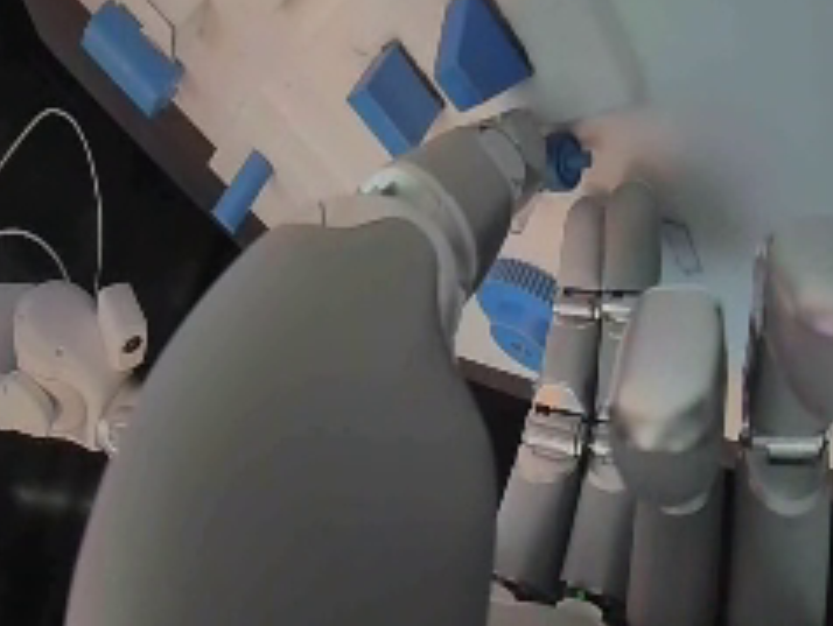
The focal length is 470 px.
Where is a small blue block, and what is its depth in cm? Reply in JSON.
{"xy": [481, 57], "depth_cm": 9.7}
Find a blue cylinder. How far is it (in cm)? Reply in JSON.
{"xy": [253, 173], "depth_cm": 23.1}
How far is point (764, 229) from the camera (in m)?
0.108
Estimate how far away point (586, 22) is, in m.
0.089
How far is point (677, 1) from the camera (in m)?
0.080
